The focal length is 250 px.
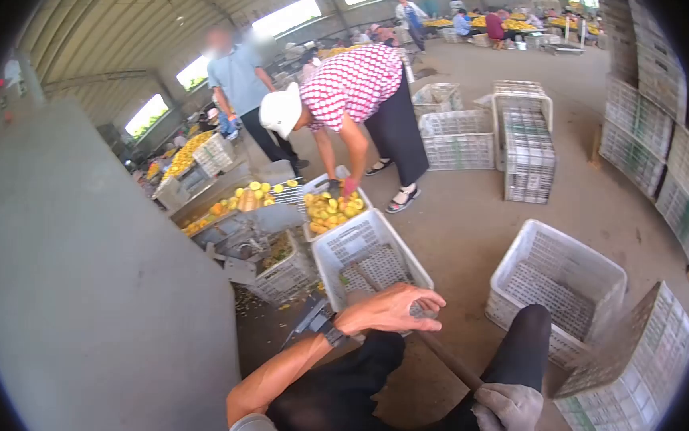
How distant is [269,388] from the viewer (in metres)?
0.294

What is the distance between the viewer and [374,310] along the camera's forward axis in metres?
0.341

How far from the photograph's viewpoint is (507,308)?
2.165 feet

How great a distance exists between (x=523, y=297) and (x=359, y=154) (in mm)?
1015

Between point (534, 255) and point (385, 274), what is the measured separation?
74.3 cm

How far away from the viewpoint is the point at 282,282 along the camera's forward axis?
3.944 feet

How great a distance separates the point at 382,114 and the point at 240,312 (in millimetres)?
1505

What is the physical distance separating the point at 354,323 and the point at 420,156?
4.145ft

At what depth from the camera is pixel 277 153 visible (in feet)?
7.224

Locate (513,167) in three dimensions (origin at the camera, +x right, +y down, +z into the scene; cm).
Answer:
(81.1, -23.8, 96.4)

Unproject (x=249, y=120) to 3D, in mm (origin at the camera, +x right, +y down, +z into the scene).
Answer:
(-791, -804, 1844)

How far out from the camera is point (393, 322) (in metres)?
0.336

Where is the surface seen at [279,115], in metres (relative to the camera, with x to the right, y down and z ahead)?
(-0.295, -0.461, 1.040)

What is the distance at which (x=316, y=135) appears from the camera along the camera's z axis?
134.3 centimetres

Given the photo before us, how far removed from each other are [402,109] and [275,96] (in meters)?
0.701

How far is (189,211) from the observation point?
133.1 cm

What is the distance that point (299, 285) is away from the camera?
1.269 metres

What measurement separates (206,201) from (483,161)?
1728 mm
